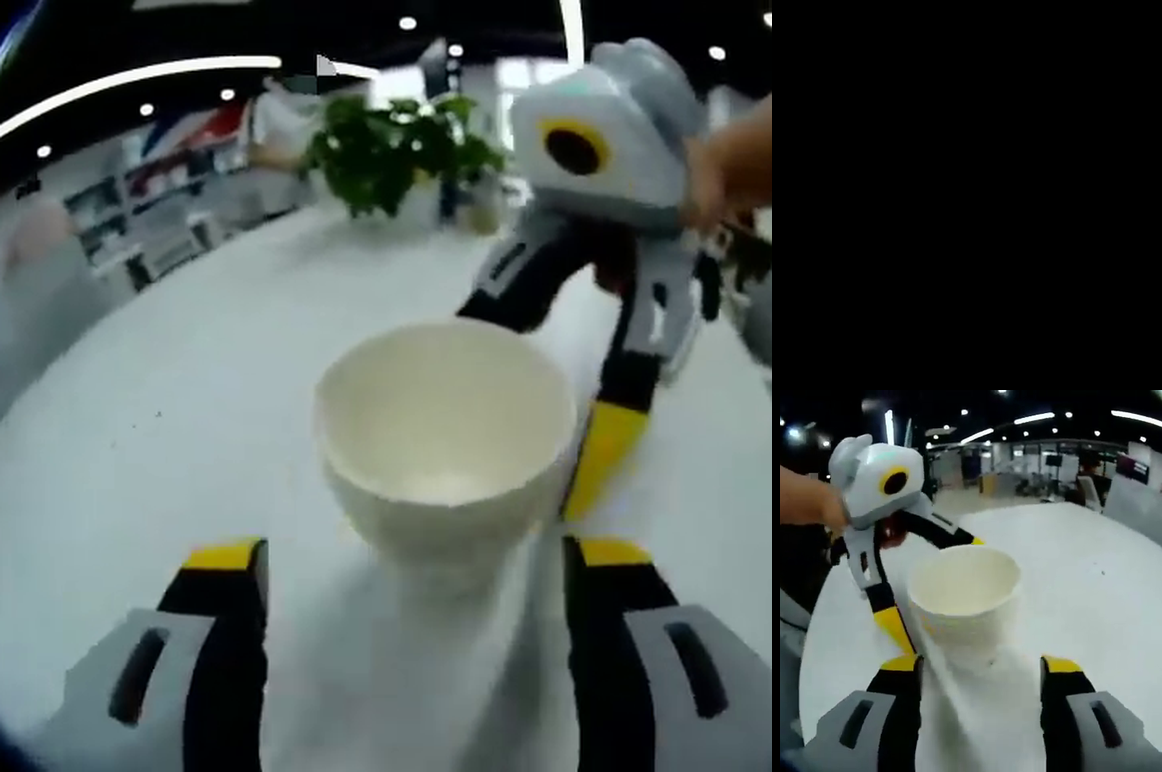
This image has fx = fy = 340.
Measured from the camera, the potted green plant near (395, 148) is 17.9 inches away.
In the real scene, the white table near (162, 435) and the potted green plant near (395, 148) are separated by 20.1 inches, point to point.
The distance from the camera to the white table near (162, 435) comes out to 10.4 inches.
Weighing the surface at (264, 507) against the surface at (110, 378) for camera distance, the nearer is the surface at (264, 507).
Of the surface at (496, 177) and the surface at (218, 177), the more remote from the camera is the surface at (218, 177).
Depth comparison of the surface at (528, 555) and the surface at (357, 687): the farther is the surface at (528, 555).
The surface at (110, 378) and the surface at (528, 555) sit about 20.9 inches from each other.
The distance between the lens and the surface at (638, 323) is 4.3 inches.
